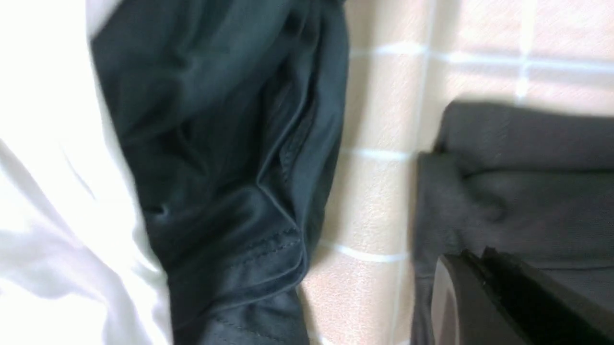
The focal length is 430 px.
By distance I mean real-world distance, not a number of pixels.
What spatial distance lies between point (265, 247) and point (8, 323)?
82mm

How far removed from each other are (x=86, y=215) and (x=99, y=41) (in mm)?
47

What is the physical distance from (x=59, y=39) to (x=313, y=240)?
9.8 cm

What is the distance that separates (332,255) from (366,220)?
0.062 feet

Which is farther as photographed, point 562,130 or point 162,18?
point 562,130

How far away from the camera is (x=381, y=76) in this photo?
0.527 feet

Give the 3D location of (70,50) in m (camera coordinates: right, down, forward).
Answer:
(-0.056, -0.030, 0.103)

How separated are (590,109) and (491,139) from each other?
3.7cm

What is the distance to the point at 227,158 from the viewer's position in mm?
152

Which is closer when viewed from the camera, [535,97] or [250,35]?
[250,35]

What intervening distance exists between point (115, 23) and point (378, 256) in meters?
0.119

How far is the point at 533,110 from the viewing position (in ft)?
0.526

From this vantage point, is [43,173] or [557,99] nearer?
[43,173]

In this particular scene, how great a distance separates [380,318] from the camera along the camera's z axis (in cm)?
17.1

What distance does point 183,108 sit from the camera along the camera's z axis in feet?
0.393

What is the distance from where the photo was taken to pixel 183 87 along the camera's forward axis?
0.386 feet

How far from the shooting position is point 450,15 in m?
0.159

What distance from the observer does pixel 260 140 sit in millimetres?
156

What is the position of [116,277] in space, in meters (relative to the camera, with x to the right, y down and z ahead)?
(-0.059, 0.031, 0.135)

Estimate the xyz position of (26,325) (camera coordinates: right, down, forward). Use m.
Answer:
(-0.084, 0.044, 0.130)

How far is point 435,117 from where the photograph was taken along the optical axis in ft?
0.531
